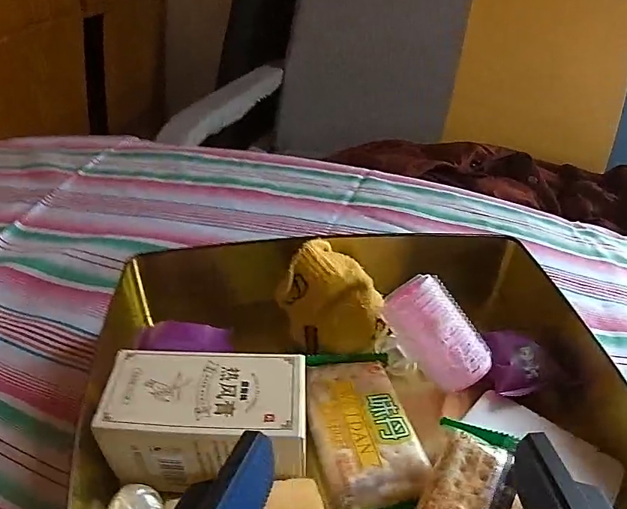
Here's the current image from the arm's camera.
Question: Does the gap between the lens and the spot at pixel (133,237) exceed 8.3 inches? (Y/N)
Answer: Y

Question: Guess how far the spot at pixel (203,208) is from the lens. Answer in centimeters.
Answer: Around 44.4 centimeters

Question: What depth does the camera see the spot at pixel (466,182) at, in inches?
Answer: Around 26.4 inches

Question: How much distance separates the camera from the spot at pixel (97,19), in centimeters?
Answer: Around 95.8 centimeters

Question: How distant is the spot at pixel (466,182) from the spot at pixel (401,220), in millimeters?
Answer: Around 289 millimeters

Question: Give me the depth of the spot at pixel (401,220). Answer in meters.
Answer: Around 0.436 meters

